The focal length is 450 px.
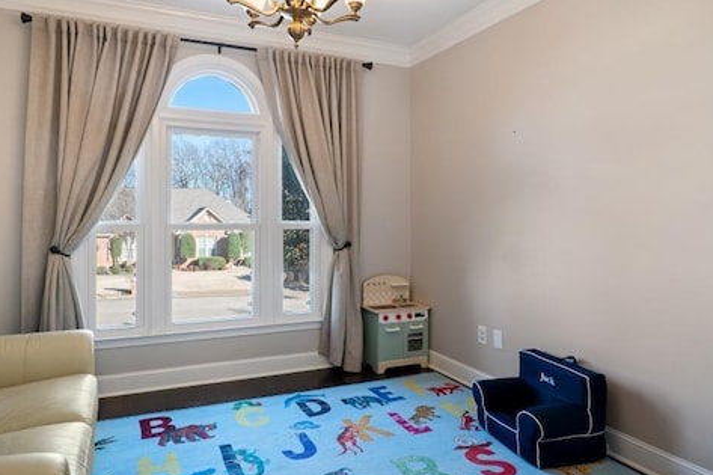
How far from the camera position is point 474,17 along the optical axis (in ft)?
11.2

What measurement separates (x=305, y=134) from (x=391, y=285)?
1518 millimetres

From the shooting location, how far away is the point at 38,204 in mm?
2745

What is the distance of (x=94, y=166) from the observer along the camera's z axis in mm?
2855

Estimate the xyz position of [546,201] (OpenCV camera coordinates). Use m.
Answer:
(1.16, -0.22, 2.93)

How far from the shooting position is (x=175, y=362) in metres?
3.28

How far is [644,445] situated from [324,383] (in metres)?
1.99

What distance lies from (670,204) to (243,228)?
8.90ft

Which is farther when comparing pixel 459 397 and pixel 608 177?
pixel 459 397

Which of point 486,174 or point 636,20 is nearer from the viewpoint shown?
point 636,20

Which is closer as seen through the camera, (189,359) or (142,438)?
(142,438)

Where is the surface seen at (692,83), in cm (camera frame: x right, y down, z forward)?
(152, -70, 225)

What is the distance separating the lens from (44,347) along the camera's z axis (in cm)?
211

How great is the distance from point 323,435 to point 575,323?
161cm

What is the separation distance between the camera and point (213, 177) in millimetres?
3456

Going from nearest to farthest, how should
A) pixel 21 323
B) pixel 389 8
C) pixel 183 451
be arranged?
pixel 183 451 → pixel 21 323 → pixel 389 8

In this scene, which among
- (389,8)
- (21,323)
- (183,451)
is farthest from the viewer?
(389,8)

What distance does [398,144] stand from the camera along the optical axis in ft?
13.6

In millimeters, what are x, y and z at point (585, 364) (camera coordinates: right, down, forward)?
(1293, 729, 2711)

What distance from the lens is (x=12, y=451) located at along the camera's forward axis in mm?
1375

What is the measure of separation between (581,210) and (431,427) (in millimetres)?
1545

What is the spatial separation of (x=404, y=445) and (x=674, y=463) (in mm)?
1266

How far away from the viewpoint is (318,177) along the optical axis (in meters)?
3.63
